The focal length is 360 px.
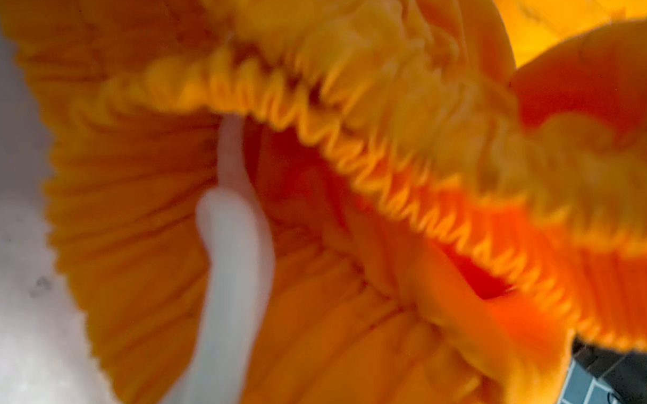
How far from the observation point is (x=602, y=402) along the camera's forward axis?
0.658m

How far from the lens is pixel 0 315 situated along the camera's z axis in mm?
92

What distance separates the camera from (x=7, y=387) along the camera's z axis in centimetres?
9.7

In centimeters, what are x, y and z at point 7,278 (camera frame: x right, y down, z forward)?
(-7.6, 1.7, 9.1)

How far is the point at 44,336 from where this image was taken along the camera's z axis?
0.327 feet

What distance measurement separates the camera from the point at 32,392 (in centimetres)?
10.2

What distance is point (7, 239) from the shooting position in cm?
8.9

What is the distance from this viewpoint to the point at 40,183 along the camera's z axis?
0.090 metres

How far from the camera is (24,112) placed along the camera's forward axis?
85 millimetres

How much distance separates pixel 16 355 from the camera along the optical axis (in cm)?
9.7
